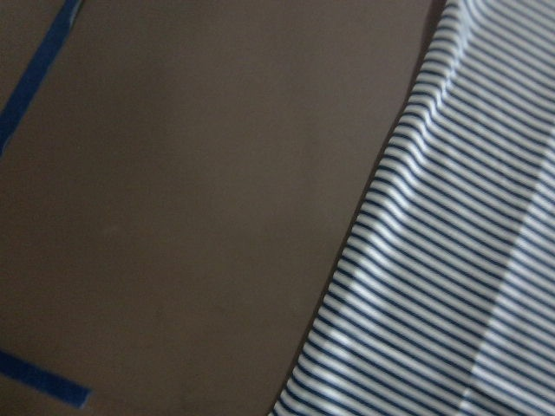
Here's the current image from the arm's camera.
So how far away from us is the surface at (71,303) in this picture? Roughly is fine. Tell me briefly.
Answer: 7 inches.
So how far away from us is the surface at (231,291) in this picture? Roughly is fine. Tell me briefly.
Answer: 7 inches.
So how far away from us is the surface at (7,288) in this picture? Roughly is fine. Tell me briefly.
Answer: 7 inches.
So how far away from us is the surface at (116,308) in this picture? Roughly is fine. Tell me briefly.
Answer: 7 inches.
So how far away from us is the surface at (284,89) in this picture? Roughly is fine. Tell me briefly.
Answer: 8 inches.
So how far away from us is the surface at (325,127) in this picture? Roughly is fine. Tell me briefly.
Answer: 8 inches.
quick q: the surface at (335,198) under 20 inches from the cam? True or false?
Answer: true
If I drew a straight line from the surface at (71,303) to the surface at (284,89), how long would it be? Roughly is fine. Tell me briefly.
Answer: 6 inches
